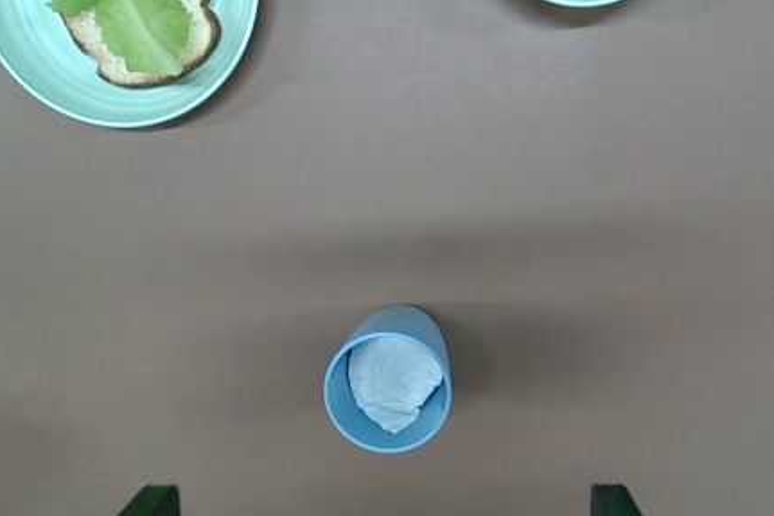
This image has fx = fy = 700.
(1) In this shot from the gripper camera, is the blue cup at [403, 322] aligned to within 4 cm with the direction the gripper points? Format: JSON
Solution: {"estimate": true}
(2) gripper goes 18 cm forward, fingertips short of the blue cup at [403, 322]? Format: JSON
Solution: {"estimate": true}
